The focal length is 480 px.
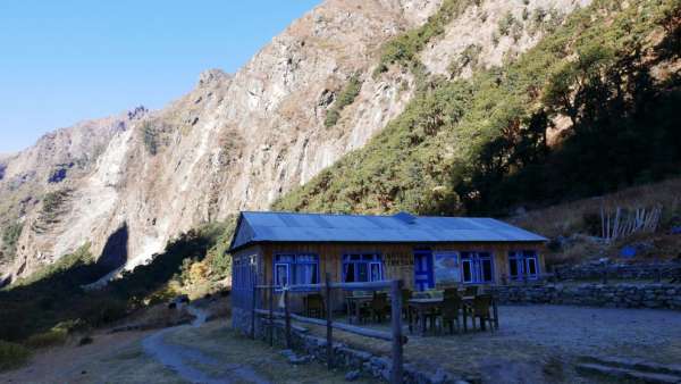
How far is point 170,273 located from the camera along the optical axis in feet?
250

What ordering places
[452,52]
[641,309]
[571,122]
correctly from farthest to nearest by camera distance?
[452,52]
[571,122]
[641,309]

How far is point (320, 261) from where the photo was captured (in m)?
19.6

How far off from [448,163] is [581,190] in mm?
14485

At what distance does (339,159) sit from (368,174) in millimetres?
20300

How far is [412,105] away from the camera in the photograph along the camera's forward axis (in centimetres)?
6981

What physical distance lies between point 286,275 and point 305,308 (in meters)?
1.99

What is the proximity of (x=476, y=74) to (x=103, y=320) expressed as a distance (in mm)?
53773

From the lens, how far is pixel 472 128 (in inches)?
2071

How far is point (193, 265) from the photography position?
6831 cm

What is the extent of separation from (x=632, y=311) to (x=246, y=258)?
14886 millimetres

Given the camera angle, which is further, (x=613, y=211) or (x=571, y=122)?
(x=571, y=122)

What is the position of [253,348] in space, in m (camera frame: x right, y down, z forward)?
(-2.76, 4.96, 15.16)

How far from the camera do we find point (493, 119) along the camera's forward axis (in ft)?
163

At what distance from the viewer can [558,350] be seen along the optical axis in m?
9.25

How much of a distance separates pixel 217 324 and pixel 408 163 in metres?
32.7

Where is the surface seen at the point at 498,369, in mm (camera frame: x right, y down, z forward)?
(2678, 3004, 8070)

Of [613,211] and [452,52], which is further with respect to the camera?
[452,52]

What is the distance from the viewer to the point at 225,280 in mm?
54531

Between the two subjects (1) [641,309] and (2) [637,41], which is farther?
(2) [637,41]

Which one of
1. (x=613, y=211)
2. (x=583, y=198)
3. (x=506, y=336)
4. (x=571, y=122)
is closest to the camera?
(x=506, y=336)

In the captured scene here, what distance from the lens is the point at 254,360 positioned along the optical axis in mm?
12758

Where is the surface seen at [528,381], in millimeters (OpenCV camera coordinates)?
(2963, 2981, 7527)
